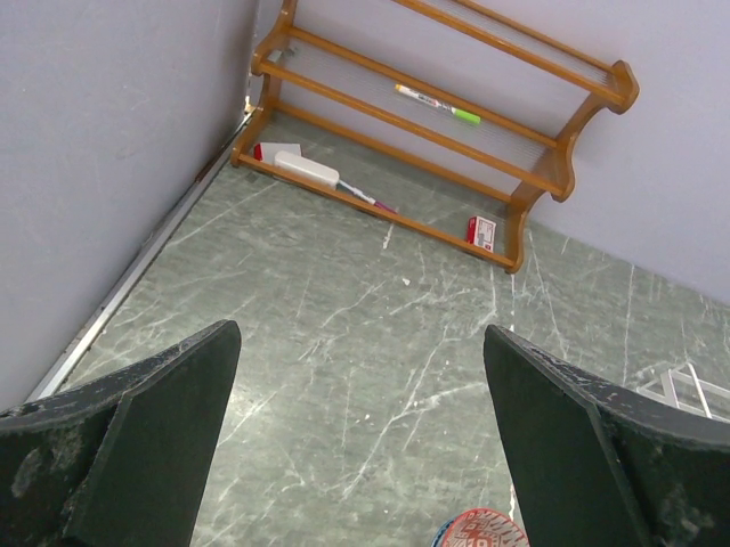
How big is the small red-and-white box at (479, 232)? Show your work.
True span: about 4.7 cm
Edge pixels: (466, 231), (494, 235)
Span in pixels = sqrt((494 - 466)^2 + (235 - 231)^2) = 28 px
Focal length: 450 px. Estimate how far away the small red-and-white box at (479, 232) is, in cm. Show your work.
Depth = focal length * true span / span in pixels = 450 * 4.7 / 28 = 75.5 cm
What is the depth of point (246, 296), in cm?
56.8
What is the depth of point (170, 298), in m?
0.54
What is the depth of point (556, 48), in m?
0.63
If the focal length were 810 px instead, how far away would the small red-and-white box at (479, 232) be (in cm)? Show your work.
Depth = focal length * true span / span in pixels = 810 * 4.7 / 28 = 136.0 cm
